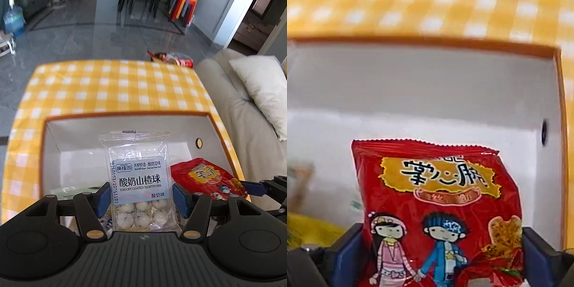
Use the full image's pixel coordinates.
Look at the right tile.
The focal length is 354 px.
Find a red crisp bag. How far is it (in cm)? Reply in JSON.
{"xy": [436, 209], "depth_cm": 13.9}
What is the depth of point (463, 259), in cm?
12.7
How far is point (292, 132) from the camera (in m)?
0.358
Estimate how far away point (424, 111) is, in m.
0.339
